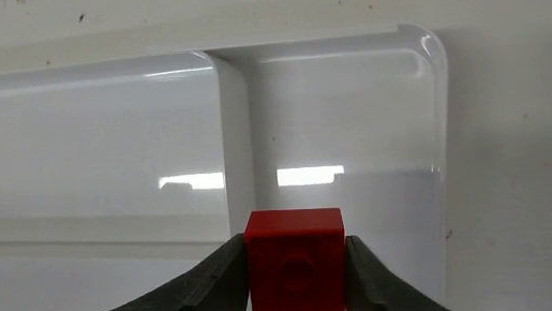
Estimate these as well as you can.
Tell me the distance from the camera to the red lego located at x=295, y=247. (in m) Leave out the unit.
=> 0.134
